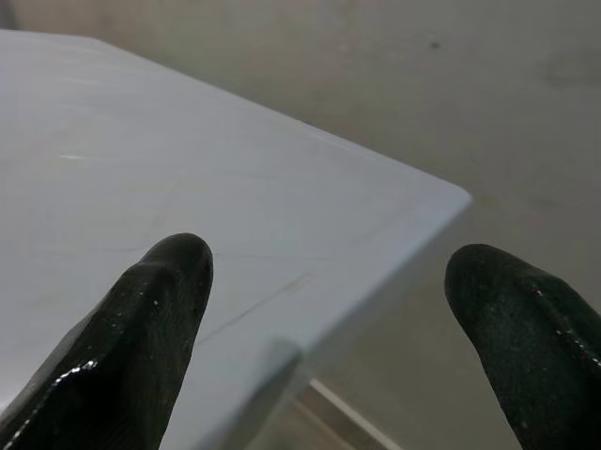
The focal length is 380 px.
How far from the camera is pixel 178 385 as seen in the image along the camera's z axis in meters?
0.083

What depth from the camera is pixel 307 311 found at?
0.688ft

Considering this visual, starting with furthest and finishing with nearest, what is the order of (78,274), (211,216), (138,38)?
(138,38)
(211,216)
(78,274)

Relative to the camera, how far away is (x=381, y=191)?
1.189 feet

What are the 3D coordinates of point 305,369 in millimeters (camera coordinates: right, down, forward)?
(0, 71, 188)

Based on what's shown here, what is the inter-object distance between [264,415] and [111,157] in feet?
0.853

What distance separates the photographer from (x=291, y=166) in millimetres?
379

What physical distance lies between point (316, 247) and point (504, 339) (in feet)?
0.619

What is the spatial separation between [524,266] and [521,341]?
0.056 feet

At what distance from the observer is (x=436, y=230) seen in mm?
309

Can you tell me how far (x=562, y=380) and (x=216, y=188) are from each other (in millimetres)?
279

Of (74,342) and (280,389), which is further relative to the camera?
(280,389)

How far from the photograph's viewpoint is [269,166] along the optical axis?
37.0 centimetres

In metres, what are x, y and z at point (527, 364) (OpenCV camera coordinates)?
(0.042, 0.026, 0.071)

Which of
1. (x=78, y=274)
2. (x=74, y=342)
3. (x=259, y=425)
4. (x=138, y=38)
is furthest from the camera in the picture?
(x=138, y=38)

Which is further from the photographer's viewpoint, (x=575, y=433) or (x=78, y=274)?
(x=78, y=274)

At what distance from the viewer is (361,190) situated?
0.357m

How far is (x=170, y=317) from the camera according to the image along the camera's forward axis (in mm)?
73

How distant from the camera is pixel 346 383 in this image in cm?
86.7

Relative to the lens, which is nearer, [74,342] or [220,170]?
[74,342]

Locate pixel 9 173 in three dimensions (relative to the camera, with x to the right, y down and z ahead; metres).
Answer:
(-0.215, -0.038, 0.275)

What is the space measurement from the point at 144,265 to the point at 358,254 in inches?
7.93

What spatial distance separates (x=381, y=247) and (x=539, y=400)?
0.694 feet
